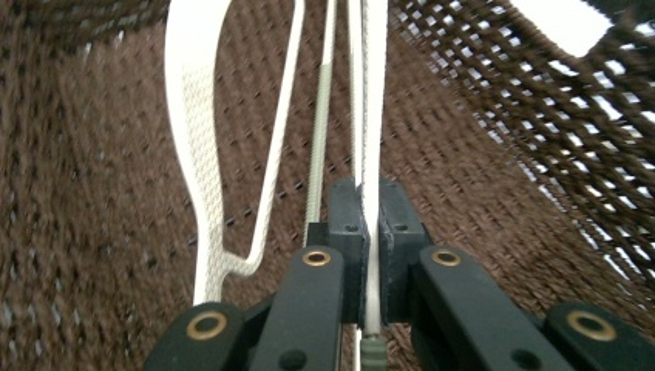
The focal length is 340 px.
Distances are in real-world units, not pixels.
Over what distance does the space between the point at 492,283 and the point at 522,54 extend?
0.17 meters

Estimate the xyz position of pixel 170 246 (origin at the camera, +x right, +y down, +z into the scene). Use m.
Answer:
(-0.092, 0.036, 0.196)

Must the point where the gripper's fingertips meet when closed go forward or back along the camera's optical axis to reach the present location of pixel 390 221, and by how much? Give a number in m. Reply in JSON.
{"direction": "back", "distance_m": 0.030}

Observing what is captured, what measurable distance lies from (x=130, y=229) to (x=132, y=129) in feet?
0.24

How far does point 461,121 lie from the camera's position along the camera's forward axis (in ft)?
0.77

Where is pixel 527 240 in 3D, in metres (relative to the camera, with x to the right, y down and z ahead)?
(0.121, 0.033, 0.202)

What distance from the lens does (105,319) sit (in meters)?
0.17

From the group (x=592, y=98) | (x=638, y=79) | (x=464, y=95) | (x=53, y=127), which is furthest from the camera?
(x=464, y=95)

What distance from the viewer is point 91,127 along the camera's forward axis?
226mm

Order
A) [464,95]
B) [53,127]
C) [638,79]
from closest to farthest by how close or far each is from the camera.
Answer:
[638,79], [53,127], [464,95]

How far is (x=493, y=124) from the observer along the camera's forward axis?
9.01 inches

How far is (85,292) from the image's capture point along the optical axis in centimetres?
15.8

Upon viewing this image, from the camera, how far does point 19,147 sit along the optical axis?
0.16 meters

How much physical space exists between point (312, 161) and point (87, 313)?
142 millimetres

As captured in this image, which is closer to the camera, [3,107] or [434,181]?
[3,107]

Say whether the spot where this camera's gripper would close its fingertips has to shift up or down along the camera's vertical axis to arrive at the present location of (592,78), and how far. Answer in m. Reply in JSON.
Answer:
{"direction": "up", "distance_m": 0.060}

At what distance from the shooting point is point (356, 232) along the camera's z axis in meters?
0.08

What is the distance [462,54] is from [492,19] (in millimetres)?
32

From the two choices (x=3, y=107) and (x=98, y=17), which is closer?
(x=3, y=107)

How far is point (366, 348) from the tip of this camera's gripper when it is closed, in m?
0.05

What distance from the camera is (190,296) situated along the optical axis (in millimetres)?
186

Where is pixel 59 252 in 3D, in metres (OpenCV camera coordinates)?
(-0.123, 0.031, 0.152)

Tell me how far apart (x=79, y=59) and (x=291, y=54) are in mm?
157

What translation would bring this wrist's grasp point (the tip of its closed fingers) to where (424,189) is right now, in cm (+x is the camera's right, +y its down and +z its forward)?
(5.2, -0.5, 10.1)

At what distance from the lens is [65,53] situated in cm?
24.6

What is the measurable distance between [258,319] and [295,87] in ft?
0.66

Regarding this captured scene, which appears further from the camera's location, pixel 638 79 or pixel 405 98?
pixel 405 98
